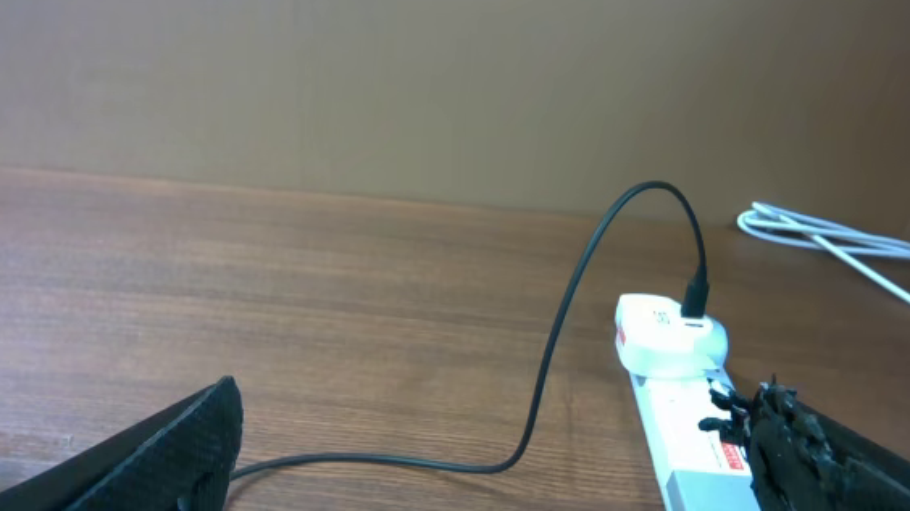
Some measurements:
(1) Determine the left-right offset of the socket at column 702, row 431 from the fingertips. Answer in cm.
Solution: That's 12.1 centimetres right.
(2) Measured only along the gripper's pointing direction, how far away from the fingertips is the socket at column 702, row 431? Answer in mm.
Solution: Roughly 157 millimetres ahead of the tips.
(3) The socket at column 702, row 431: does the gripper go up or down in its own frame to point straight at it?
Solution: Shift down.
